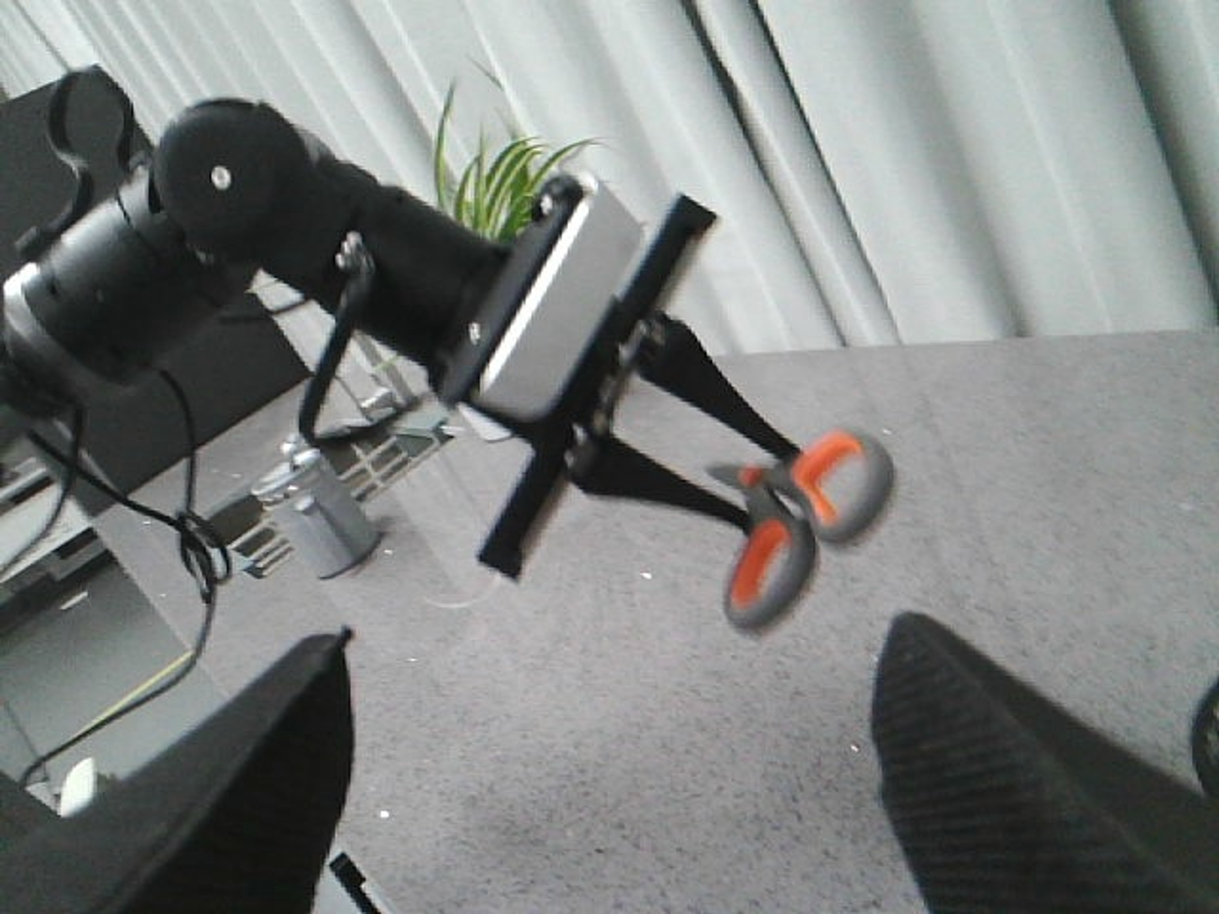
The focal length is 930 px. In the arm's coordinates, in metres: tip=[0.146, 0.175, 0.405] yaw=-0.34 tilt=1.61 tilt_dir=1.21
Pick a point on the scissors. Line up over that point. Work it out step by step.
Scissors: pixel (795, 516)
Where the gripper would land: below the image
Error right in the image ~ 0.028 m
Error up in the image ~ 0.208 m
Image right, in the arm's axes = (cos(yaw), sin(yaw)) = (cos(-0.34), sin(-0.34)) = (0.943, -0.333)
Image up, in the arm's axes = (-sin(yaw), cos(yaw)) = (0.333, 0.943)
Move = error right * image right + error up * image up = 0.028 * (0.943, -0.333) + 0.208 * (0.333, 0.943) = (0.096, 0.187) m
Goal = tip + move = (0.146, 0.175) + (0.096, 0.187) = (0.242, 0.362) m
Length of the move = sqrt(0.096**2 + 0.187**2) = 0.210 m
Already lined up (within 0.02 m)? 0.210 >= 0.02, so no
